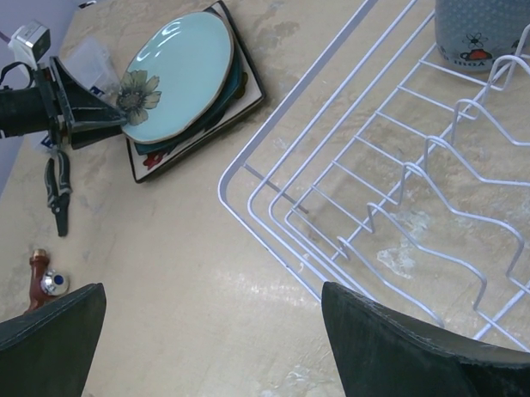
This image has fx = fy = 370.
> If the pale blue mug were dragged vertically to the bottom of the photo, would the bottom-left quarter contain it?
no
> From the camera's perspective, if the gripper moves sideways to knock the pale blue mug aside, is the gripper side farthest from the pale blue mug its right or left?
left
